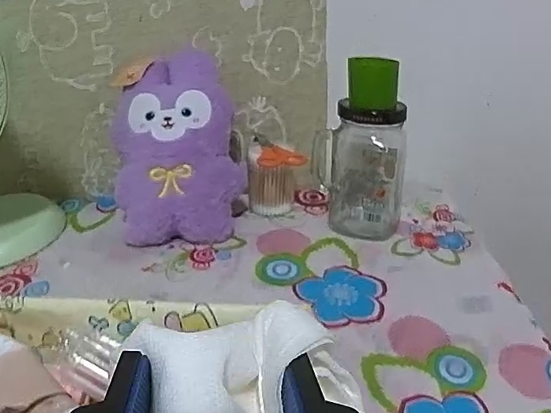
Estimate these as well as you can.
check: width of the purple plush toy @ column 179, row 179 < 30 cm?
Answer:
yes
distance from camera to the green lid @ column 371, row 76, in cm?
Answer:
The camera is 42.7 cm from the green lid @ column 371, row 76.
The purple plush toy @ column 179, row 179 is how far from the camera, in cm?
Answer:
The purple plush toy @ column 179, row 179 sits about 49.2 cm away.
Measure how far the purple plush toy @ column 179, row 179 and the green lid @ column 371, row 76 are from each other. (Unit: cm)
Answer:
They're about 21.9 cm apart.
